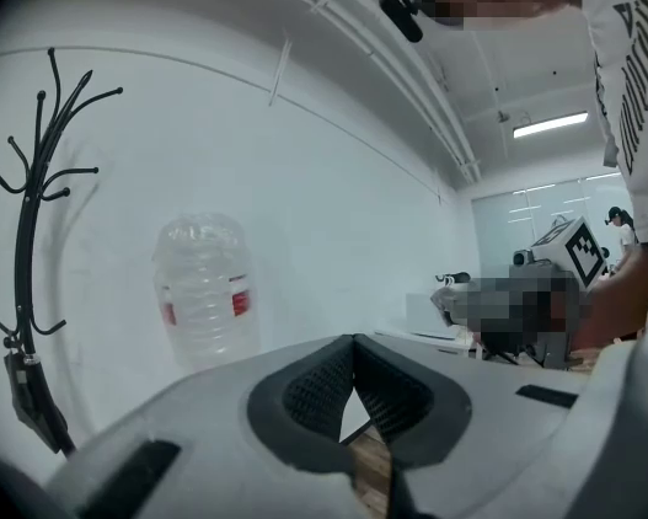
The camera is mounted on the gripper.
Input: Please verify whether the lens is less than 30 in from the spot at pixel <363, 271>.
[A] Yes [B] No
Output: B
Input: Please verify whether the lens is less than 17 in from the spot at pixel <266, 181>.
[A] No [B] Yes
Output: A
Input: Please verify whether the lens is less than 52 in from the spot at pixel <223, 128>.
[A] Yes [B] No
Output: A
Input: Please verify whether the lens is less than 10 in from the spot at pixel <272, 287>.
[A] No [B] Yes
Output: A
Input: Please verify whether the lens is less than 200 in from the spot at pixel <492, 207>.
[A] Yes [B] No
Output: A
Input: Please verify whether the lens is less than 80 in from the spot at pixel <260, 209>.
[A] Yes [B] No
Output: A
